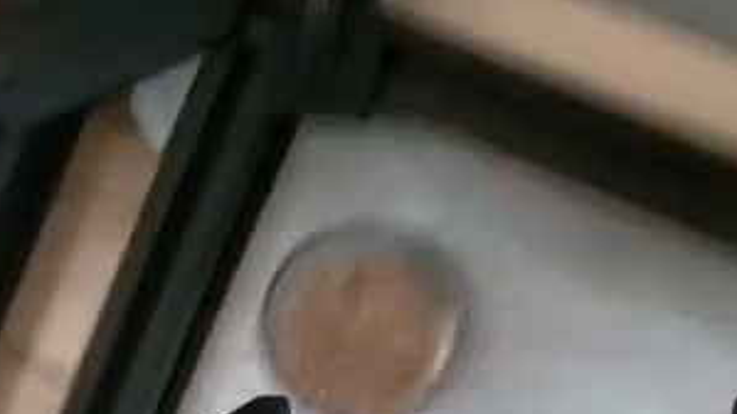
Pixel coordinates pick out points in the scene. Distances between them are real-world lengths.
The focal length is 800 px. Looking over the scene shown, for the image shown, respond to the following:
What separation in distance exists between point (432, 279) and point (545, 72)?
0.07m

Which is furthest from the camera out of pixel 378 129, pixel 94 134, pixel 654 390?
pixel 94 134

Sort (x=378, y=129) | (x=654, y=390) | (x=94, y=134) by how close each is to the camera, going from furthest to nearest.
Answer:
(x=94, y=134)
(x=378, y=129)
(x=654, y=390)

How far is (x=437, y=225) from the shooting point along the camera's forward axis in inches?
7.76

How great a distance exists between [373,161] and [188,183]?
4.5 cm

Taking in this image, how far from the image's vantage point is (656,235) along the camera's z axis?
0.602ft

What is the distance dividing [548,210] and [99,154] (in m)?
0.12

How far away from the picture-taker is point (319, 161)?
0.21 m

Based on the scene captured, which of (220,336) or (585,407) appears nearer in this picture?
(585,407)

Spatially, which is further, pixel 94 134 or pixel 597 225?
pixel 94 134

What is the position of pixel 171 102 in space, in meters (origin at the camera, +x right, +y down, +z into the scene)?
(-0.046, -0.024, 0.199)

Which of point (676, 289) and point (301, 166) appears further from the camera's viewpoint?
point (301, 166)

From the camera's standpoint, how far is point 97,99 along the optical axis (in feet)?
0.66

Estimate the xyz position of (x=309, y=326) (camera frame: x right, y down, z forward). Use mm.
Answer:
(-10, 21, 139)

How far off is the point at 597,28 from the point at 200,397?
0.14 metres

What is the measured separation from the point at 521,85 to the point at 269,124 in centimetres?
6.0

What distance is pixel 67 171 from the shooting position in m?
0.22

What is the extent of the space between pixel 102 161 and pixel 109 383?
6.0 cm

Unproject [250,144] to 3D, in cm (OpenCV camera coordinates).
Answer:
(-2.7, -1.4, 19.5)

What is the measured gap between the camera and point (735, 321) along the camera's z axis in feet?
0.58

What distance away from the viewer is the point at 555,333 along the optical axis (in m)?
0.19

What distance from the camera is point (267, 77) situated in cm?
18.9

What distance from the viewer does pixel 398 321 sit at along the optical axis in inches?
5.36
